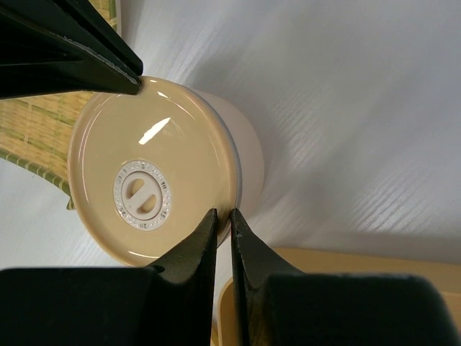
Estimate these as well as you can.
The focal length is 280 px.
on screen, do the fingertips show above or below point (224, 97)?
below

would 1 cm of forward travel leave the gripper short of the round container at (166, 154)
yes

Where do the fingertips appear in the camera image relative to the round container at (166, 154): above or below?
below

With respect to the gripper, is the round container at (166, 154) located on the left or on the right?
left

